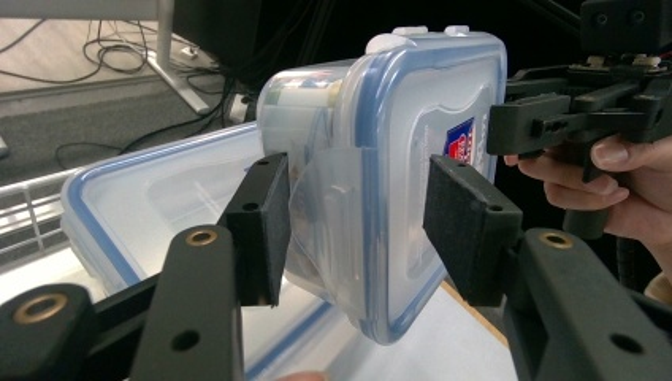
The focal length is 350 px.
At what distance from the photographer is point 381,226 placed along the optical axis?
108mm

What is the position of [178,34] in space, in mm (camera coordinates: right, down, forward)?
(-880, -873, 1906)

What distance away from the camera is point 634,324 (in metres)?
0.052

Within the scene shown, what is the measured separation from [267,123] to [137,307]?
0.080 m

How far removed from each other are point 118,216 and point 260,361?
86mm

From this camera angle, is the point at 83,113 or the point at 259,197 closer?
the point at 259,197

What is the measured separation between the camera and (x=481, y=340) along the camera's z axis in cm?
53.0

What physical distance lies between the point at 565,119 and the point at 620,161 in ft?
0.137

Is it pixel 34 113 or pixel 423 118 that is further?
pixel 34 113

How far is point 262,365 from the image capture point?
0.130 m

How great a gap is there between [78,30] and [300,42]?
120.2 cm

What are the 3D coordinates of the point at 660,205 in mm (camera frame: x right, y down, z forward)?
(206, 9, 217)

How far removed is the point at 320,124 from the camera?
4.14 inches

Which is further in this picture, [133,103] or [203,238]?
[133,103]

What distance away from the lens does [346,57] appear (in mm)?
1406

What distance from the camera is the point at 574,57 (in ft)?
3.081

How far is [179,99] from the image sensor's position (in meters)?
1.706

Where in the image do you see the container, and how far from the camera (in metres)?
[428,102], 0.122 metres
